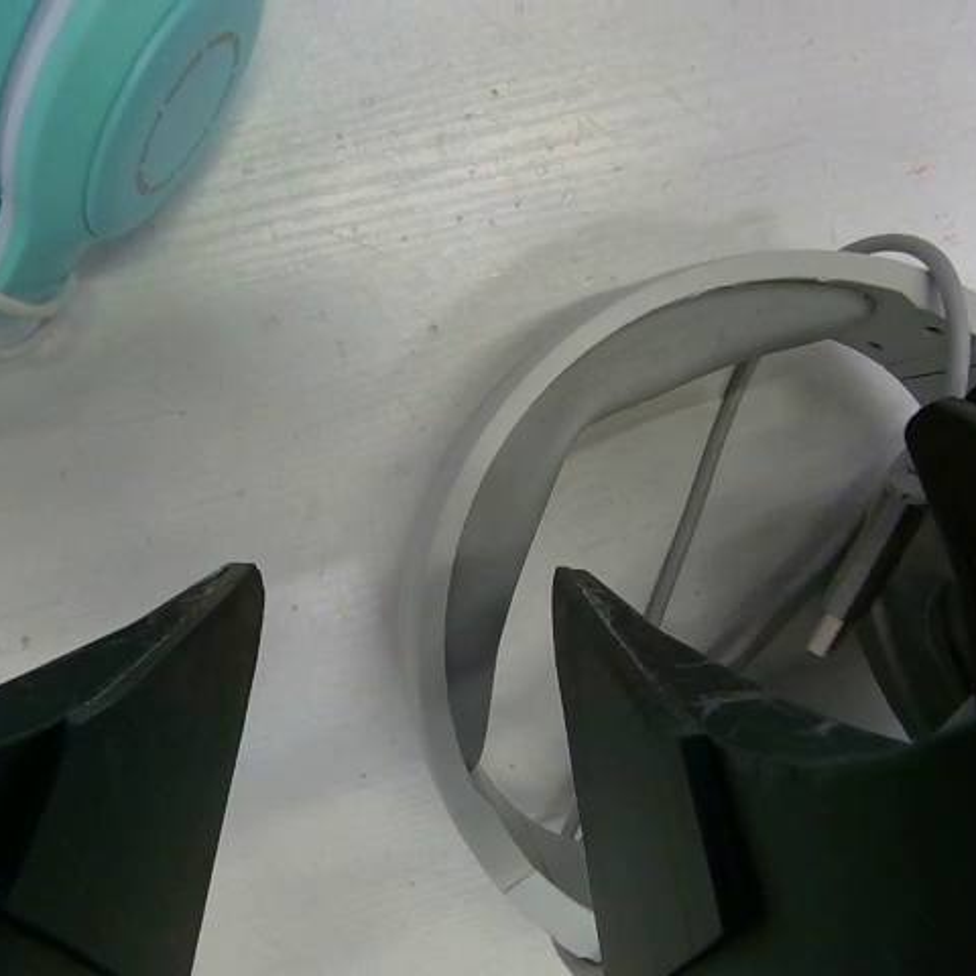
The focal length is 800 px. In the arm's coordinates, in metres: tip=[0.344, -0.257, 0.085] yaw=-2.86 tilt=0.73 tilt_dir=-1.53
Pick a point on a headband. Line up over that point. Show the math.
Headband: at (651, 336)
Where the gripper would land: (362, 513)
Error right in the image ≈ 0.058 m
Error up in the image ≈ 0.046 m
Image right, in the arm's axes = (cos(yaw), sin(yaw)) = (cos(-2.86), sin(-2.86)) = (-0.961, -0.278)
Image up, in the arm's axes = (-sin(yaw), cos(yaw)) = (0.278, -0.961)
Move = error right × image right + error up × image up = 0.058 × (-0.961, -0.278) + 0.046 × (0.278, -0.961) = (-0.043, -0.060) m
Target = tip + move = (0.344, -0.257) + (-0.043, -0.060) = (0.301, -0.317) m
Length of the move = √((-0.043)² + (-0.060)²) = 0.074 m
Lined up before moving (within 0.02 m)? 0.074 ≥ 0.02, so no
